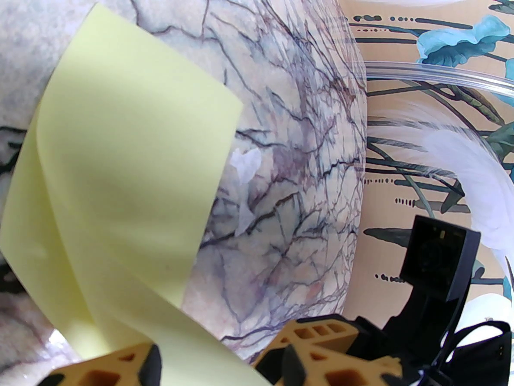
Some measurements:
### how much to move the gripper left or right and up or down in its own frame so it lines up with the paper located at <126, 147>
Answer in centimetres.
Move 3.2cm left and 5.6cm up.

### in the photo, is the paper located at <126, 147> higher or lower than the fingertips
In the photo, the paper located at <126, 147> appears higher than the fingertips.

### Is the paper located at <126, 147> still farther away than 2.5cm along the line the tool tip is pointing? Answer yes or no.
Yes.

